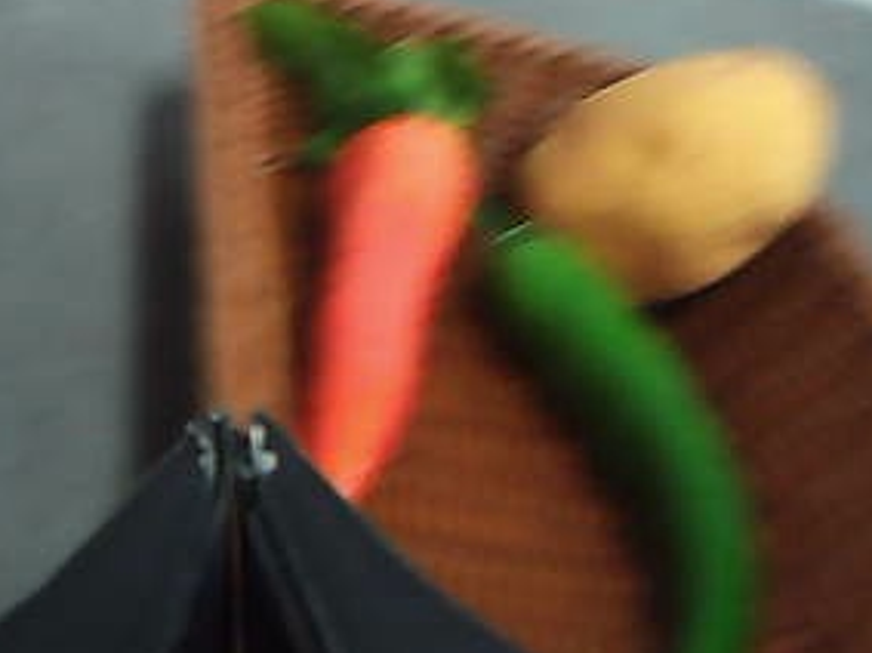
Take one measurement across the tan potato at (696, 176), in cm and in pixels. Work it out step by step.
True size ≈ 6.2 cm
Opposite edges: (631, 77), (750, 257)
Size in pixels = √((750 − 631)² + (257 − 77)²) = 216 px
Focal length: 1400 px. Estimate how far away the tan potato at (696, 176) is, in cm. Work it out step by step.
Depth = focal length × true size ÷ size in pixels = 1400 × 6.2 ÷ 216 = 40.2 cm
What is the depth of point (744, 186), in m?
0.390
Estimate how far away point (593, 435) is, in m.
0.357
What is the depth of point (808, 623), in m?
0.336
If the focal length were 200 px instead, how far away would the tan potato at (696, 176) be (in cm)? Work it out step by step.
Depth = focal length × true size ÷ size in pixels = 200 × 6.2 ÷ 216 = 5.7 cm
